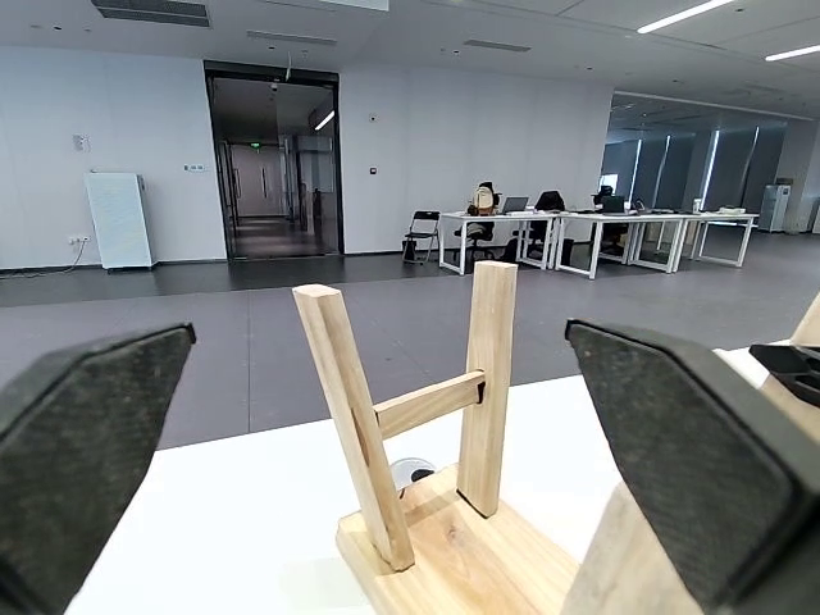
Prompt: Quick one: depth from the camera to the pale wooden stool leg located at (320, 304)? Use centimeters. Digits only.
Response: 22.6

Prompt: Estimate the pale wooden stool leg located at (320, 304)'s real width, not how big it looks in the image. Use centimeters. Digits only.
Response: 2.7

